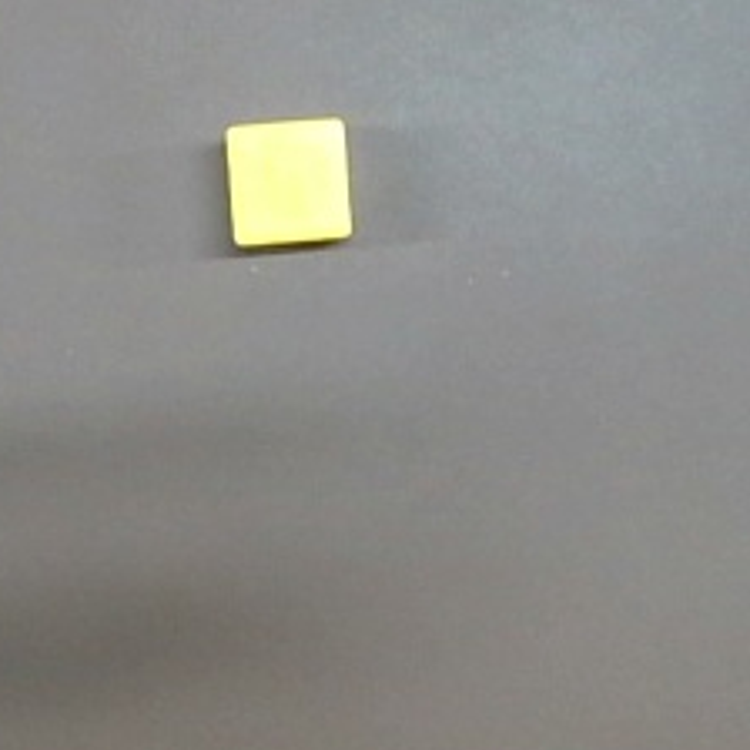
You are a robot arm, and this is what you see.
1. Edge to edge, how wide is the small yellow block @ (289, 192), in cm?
4.8 centimeters
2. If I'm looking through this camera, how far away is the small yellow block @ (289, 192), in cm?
55.2 centimeters
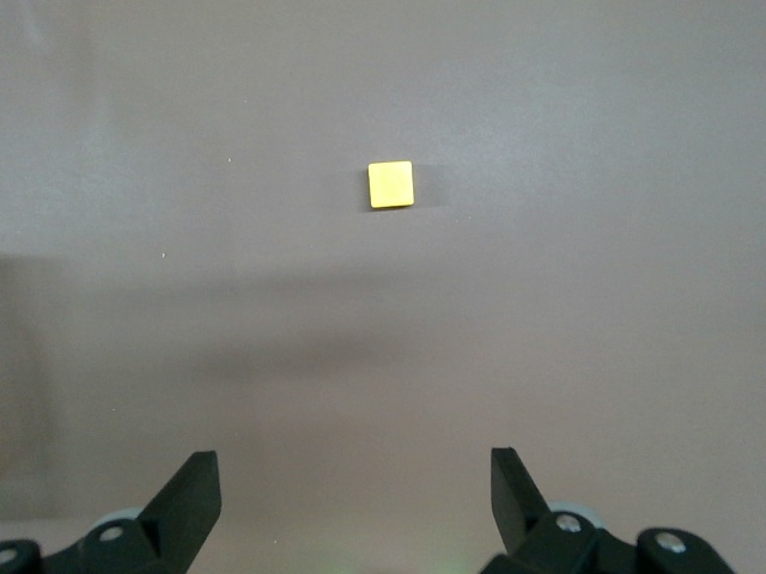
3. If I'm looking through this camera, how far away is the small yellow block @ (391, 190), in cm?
54.3 centimeters
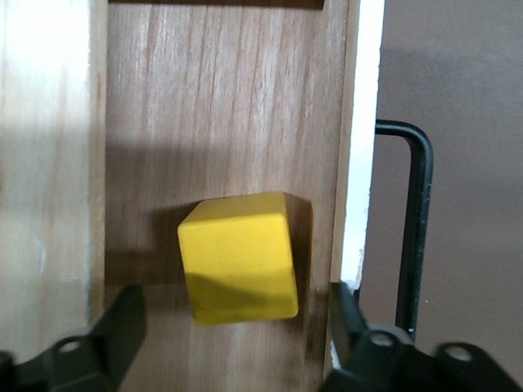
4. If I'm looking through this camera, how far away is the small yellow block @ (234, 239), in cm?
16.6 centimeters
